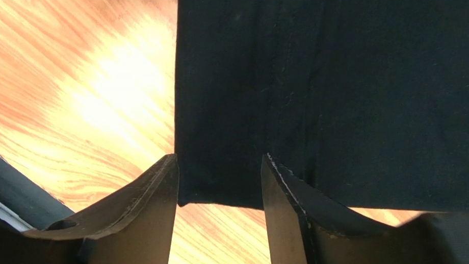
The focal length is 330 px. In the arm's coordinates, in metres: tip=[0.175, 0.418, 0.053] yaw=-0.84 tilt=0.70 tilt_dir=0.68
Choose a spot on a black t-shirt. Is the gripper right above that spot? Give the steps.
Black t-shirt: pixel (395, 82)
Where the gripper would land: (217, 146)
Gap right in the picture ~ 0.097 m
Gap up in the picture ~ 0.034 m
Picture right, in the arm's axes = (cos(yaw), sin(yaw)) = (cos(-0.84), sin(-0.84)) = (0.667, -0.745)
Picture up, in the arm's axes = (-sin(yaw), cos(yaw)) = (0.745, 0.667)
Move = gap right * picture right + gap up * picture up = 0.097 * (0.667, -0.745) + 0.034 * (0.745, 0.667) = (0.090, -0.050) m
New position = tip + move = (0.175, 0.418) + (0.090, -0.050) = (0.265, 0.368) m
Distance to move = sqrt(0.090**2 + (-0.050)**2) = 0.103 m
Lined up (within 0.02 m)? 0.103 >= 0.02, so no
